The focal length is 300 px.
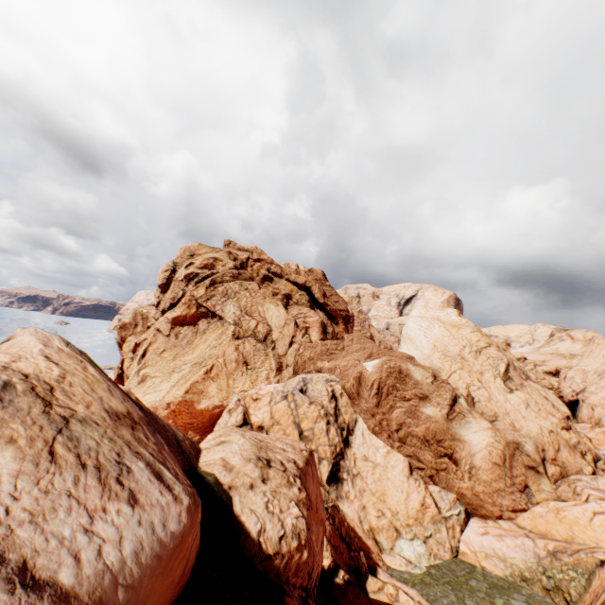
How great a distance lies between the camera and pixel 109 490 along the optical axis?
3.36m

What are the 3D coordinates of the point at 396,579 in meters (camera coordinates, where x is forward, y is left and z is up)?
(18.11, -5.63, -16.61)

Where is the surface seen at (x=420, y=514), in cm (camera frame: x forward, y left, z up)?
(2291, -891, -1607)

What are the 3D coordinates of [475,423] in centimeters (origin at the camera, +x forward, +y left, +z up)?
(2648, -1519, -1064)

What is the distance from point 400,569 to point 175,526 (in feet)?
75.2

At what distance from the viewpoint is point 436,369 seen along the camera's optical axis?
35.3 metres

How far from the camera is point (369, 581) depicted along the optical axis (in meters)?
16.8

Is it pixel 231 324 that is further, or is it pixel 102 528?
pixel 231 324

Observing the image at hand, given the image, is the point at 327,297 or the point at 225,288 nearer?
the point at 225,288

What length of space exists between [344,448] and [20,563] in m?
26.9

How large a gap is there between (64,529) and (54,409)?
1680 mm

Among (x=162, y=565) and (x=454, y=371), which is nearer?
(x=162, y=565)

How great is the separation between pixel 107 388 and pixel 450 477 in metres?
28.5

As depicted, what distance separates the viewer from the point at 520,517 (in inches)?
944

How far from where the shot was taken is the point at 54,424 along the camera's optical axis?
12.1 ft

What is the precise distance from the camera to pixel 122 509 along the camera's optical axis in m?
3.30

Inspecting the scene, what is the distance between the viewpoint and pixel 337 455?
25531mm

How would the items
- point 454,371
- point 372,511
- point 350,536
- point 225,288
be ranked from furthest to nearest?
point 225,288
point 454,371
point 372,511
point 350,536

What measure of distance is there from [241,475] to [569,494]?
3098 centimetres

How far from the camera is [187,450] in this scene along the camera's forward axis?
7586 mm

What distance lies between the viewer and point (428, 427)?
87.0 ft

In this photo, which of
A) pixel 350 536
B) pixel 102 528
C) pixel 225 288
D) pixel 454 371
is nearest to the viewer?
pixel 102 528

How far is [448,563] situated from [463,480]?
609 centimetres
